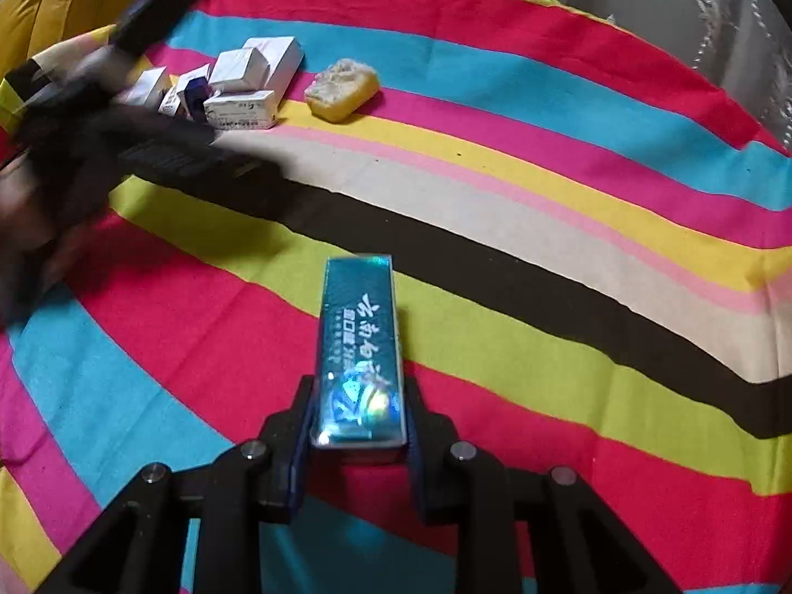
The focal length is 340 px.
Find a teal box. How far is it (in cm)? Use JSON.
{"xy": [361, 352], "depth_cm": 10.5}
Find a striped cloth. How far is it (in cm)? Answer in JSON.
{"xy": [576, 186], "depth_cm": 22.6}
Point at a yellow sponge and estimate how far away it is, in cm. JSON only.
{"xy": [344, 90], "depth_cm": 26.2}
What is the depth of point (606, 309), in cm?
15.2
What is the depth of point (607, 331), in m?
0.143
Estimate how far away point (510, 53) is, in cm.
22.1
